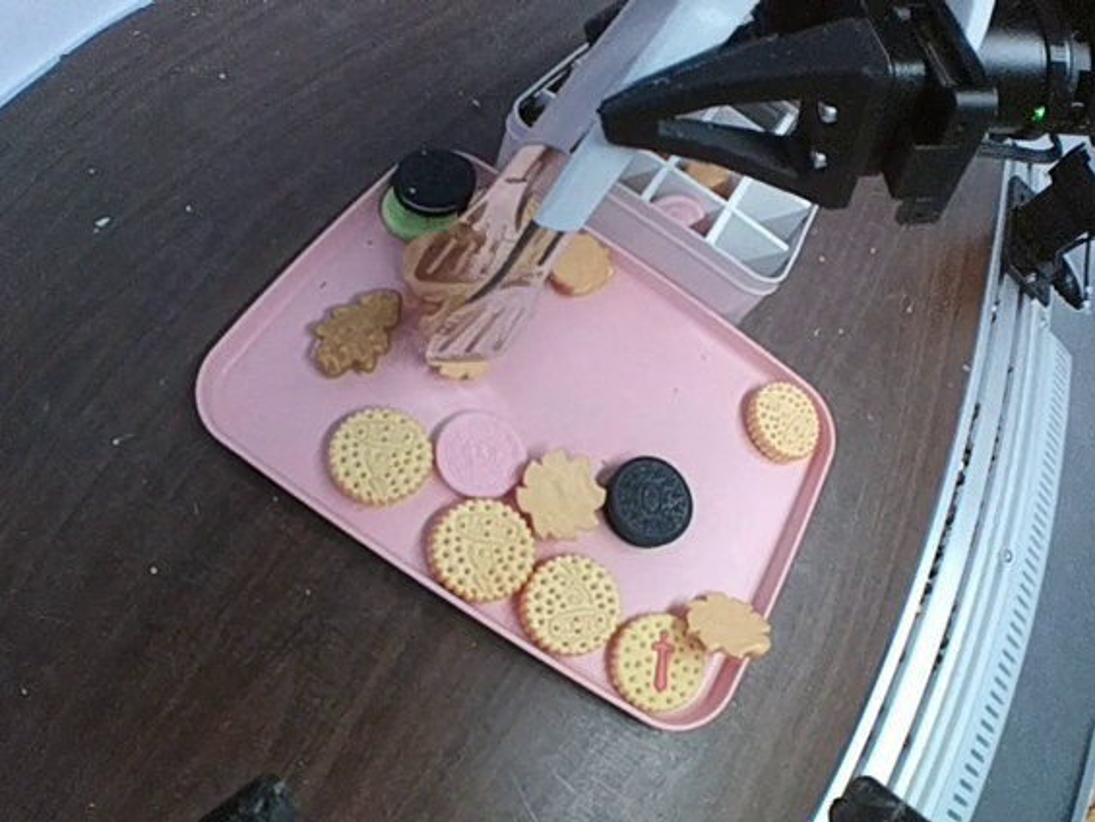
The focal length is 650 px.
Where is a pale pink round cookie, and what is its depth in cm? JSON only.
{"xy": [479, 450], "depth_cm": 31.2}
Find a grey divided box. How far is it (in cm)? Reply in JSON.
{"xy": [729, 260], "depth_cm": 32.8}
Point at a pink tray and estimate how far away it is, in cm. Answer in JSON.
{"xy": [623, 373], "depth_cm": 35.1}
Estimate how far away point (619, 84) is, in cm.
16.1
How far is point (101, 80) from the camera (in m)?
0.320
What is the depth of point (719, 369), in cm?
37.0
